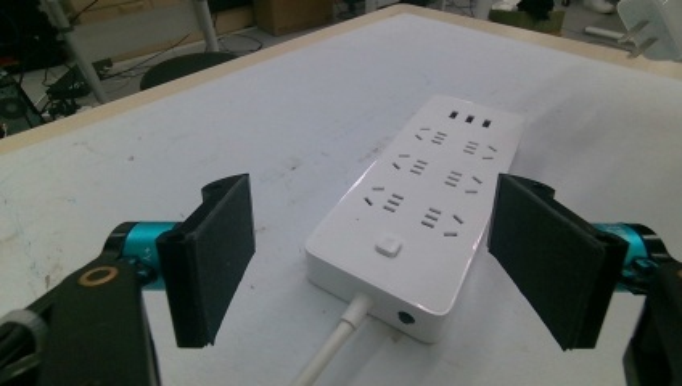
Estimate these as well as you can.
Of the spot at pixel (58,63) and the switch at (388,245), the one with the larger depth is the spot at pixel (58,63).
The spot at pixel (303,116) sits 14in from the camera.
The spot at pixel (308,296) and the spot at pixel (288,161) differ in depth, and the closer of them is the spot at pixel (308,296).
